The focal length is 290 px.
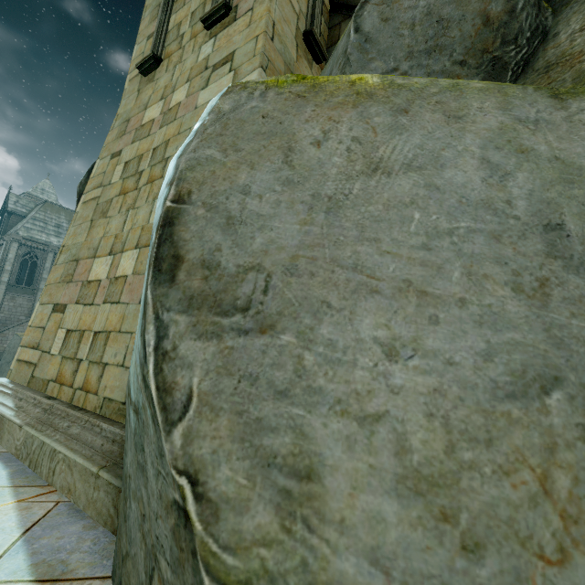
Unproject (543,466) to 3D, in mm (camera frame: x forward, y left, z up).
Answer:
(699, -600, -416)

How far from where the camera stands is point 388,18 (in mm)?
2271

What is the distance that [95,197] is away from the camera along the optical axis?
4.66 meters

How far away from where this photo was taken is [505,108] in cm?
117

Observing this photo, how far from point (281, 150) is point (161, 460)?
46.5 inches

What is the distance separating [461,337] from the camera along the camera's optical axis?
835mm

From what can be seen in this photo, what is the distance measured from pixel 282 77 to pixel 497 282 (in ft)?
4.35

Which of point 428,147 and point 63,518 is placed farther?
point 63,518

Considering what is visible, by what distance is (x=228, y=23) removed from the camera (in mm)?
4008

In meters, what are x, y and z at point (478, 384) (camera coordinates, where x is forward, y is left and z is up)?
(0.79, -0.50, -0.25)

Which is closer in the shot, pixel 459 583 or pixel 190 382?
pixel 459 583

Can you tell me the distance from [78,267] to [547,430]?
5101 millimetres

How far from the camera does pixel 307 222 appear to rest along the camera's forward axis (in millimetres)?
1039

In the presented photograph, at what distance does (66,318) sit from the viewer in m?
3.87

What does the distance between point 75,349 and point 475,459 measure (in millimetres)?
4101

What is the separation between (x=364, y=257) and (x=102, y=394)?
3074 mm

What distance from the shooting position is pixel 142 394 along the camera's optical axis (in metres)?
1.09

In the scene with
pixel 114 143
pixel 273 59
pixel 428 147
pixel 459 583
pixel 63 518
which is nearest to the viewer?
pixel 459 583

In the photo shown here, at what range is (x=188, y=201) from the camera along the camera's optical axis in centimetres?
116

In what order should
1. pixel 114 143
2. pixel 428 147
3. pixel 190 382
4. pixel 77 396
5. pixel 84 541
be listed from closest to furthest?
pixel 190 382
pixel 428 147
pixel 84 541
pixel 77 396
pixel 114 143

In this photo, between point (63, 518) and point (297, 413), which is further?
point (63, 518)

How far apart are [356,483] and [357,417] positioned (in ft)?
0.51

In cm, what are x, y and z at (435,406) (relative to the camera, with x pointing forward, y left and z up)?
(78, -38, -30)
